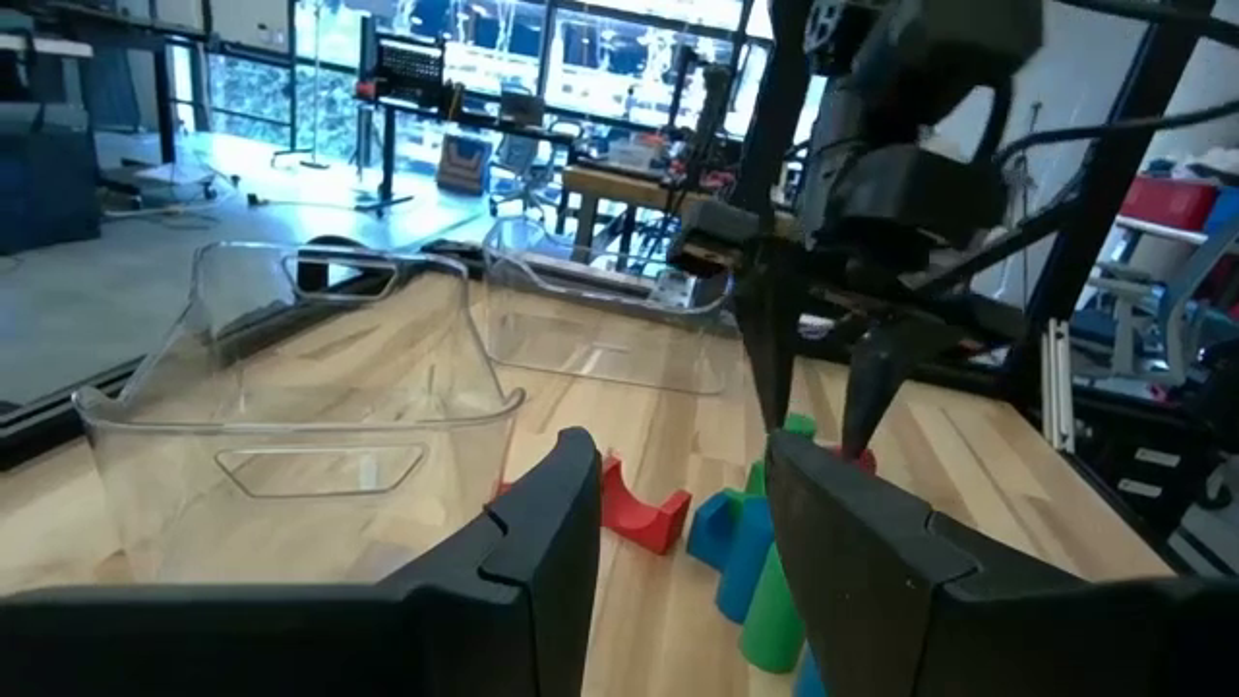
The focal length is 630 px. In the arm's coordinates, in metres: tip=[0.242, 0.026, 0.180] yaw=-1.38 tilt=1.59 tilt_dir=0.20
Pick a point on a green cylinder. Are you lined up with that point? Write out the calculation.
Green cylinder: at (771, 637)
Spot straight below the gripper: below the image
Offset right in the image ≈ 0.082 m
Offset up in the image ≈ 0.127 m
Image right, in the arm's axes = (cos(yaw), sin(yaw)) = (cos(-1.38), sin(-1.38)) = (0.190, -0.982)
Image up, in the arm's axes = (-sin(yaw), cos(yaw)) = (0.982, 0.190)
Move = offset right * image right + offset up * image up = 0.082 * (0.190, -0.982) + 0.127 * (0.982, 0.190) = (0.140, -0.056) m
New position = tip + move = (0.242, 0.026) + (0.140, -0.056) = (0.382, -0.030) m
Distance to move = sqrt(0.140^2 + (-0.056)^2) = 0.151 m
Lined up (within 0.02 m)? 0.151 >= 0.02, so no
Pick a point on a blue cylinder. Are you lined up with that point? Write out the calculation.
Blue cylinder: at (755, 531)
Spot straight below the gripper: below the image
Offset right in the image ≈ 0.073 m
Offset up in the image ≈ 0.164 m
Image right, in the arm's axes = (cos(yaw), sin(yaw)) = (cos(-1.38), sin(-1.38)) = (0.190, -0.982)
Image up, in the arm's axes = (-sin(yaw), cos(yaw)) = (0.982, 0.190)
Move = offset right * image right + offset up * image up = 0.073 * (0.190, -0.982) + 0.164 * (0.982, 0.190) = (0.175, -0.041) m
New position = tip + move = (0.242, 0.026) + (0.175, -0.041) = (0.417, -0.015) m
Distance to move = sqrt(0.175^2 + (-0.041)^2) = 0.180 m
Lined up (within 0.02 m)? 0.180 >= 0.02, so no
